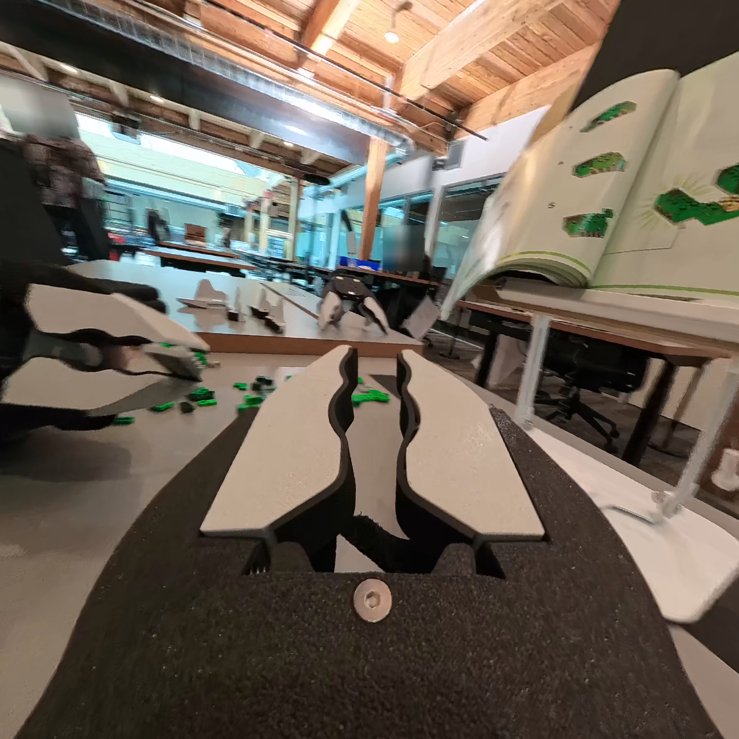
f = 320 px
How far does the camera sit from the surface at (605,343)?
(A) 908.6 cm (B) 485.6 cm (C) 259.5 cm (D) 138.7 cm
D

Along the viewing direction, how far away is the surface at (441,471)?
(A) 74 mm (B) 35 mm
A

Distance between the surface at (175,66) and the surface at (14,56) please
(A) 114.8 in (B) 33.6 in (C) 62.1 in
A

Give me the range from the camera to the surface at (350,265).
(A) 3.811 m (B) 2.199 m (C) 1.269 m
A

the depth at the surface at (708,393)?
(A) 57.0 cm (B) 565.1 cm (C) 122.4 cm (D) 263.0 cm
D

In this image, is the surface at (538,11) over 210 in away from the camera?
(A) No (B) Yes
A

